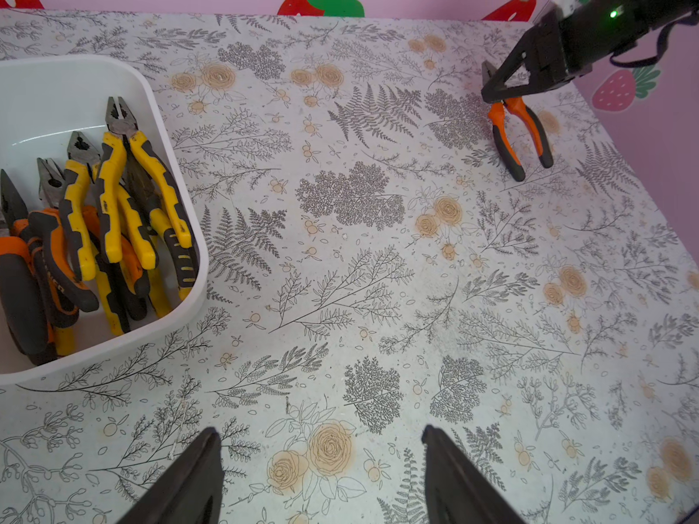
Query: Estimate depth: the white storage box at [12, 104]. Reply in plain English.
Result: 23.3 cm.
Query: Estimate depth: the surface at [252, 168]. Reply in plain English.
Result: 32.5 cm.
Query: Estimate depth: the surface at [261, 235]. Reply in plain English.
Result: 29.9 cm.
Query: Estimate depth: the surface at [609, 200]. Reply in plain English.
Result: 44.5 cm.
